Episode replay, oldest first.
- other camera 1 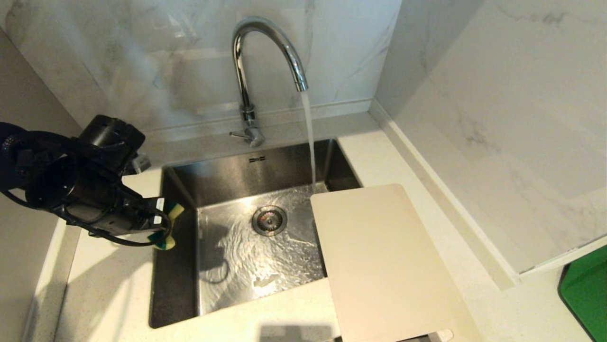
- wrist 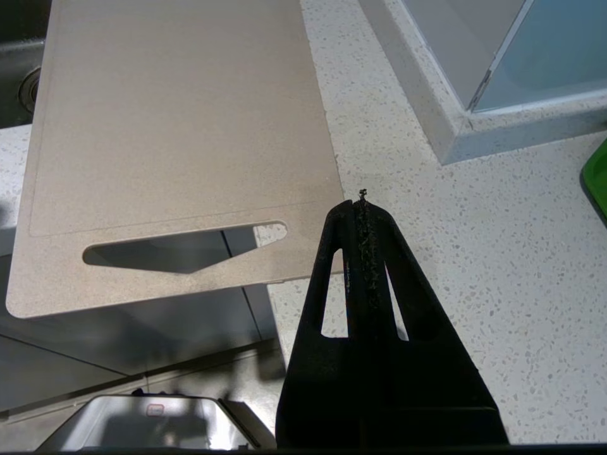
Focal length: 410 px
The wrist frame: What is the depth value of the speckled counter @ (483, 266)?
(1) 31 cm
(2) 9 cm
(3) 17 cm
1

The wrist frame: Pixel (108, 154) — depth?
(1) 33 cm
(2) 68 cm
1

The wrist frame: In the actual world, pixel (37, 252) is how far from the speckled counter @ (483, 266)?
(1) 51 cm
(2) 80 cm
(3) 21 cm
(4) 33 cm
4

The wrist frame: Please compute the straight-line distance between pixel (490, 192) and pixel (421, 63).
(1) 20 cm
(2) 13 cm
2

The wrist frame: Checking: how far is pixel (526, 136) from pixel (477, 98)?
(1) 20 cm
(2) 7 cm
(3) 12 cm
2

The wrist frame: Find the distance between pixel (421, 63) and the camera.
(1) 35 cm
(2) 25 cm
1

